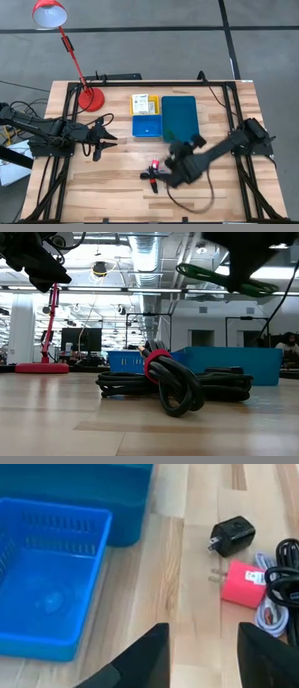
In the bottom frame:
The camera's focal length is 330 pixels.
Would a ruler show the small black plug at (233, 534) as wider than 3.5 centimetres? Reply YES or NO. YES
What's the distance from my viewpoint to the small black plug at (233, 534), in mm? roughly 368 millimetres
